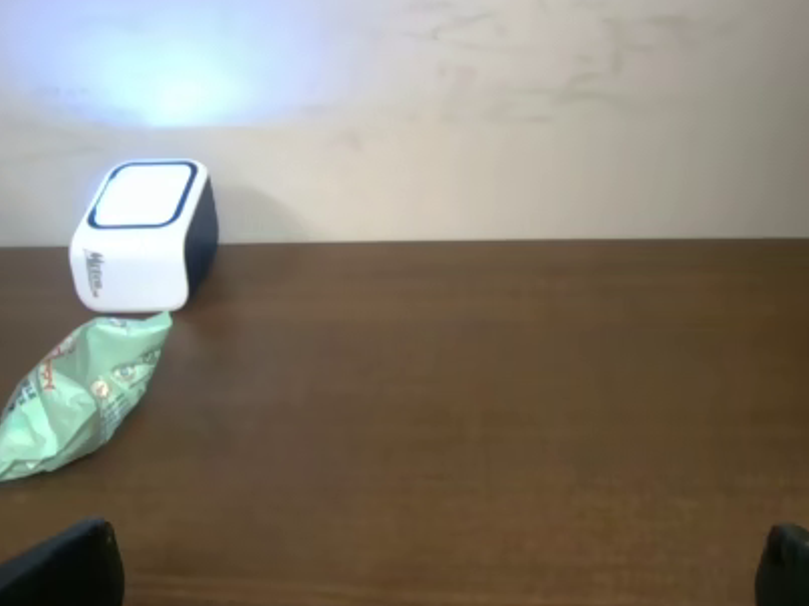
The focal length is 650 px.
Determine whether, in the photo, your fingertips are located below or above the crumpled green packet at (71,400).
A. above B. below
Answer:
B
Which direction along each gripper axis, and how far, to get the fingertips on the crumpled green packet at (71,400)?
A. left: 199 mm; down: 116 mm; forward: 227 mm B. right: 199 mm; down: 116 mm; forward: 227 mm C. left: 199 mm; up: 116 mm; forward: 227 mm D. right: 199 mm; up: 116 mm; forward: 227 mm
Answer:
A
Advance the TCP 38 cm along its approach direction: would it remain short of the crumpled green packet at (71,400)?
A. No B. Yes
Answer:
A
